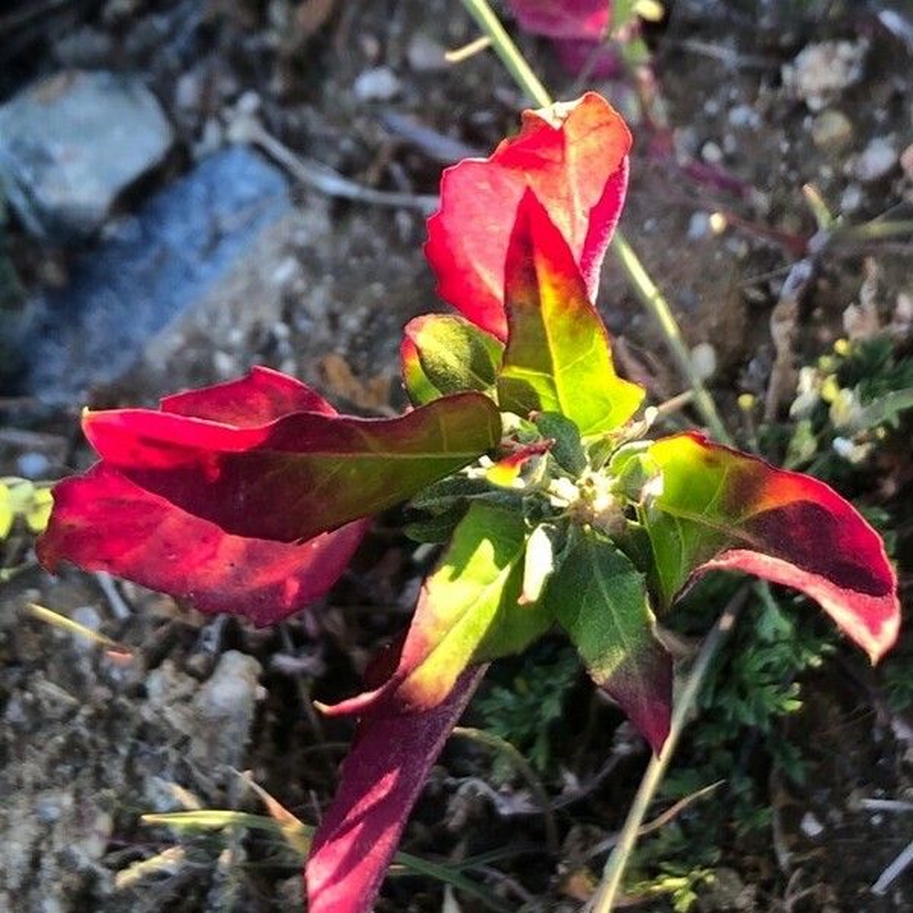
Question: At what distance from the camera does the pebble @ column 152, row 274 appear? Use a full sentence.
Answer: The pebble @ column 152, row 274 lies at roughly 29.3 cm from the camera.

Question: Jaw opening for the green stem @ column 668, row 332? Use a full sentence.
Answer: To fit around the green stem @ column 668, row 332, the fingers should spread 0.2 cm.

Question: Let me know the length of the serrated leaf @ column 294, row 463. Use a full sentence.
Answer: The true length of the serrated leaf @ column 294, row 463, not its pixel size, is 3.9 cm.

